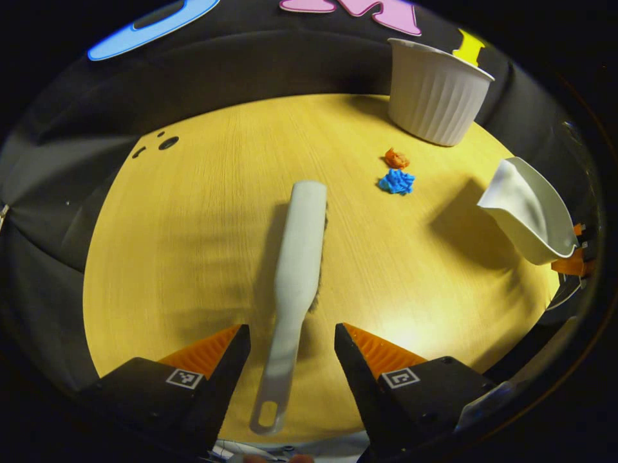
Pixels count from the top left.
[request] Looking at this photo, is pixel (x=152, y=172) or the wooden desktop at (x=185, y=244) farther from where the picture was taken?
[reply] pixel (x=152, y=172)
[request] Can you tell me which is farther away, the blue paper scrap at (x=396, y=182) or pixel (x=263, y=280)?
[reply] blue paper scrap at (x=396, y=182)
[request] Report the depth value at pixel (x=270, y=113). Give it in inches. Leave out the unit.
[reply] 14.1
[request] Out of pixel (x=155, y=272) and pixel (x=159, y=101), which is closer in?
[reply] pixel (x=155, y=272)
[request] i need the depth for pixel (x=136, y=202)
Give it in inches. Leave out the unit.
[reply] 9.7
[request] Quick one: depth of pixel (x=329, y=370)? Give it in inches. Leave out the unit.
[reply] 6.2
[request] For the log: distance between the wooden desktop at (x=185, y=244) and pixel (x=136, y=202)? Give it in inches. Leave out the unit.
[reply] 6.1
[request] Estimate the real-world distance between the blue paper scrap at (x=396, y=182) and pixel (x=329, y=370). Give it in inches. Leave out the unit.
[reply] 10.2
